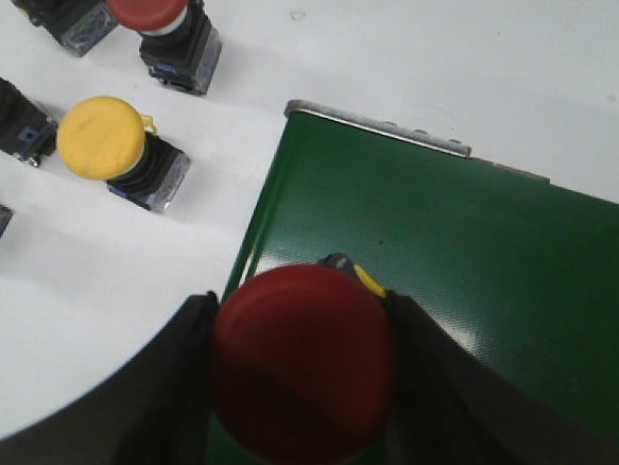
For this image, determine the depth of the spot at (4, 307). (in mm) It's about 289 mm away.
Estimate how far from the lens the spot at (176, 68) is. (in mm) Close to 274 mm.
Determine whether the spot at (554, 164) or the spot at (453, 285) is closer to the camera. Looks like the spot at (453, 285).
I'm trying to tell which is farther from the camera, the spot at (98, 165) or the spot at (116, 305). The spot at (116, 305).
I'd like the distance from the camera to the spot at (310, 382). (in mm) The camera is 101 mm from the spot at (310, 382).
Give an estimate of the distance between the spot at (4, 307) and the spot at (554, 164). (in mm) Just about 311 mm.
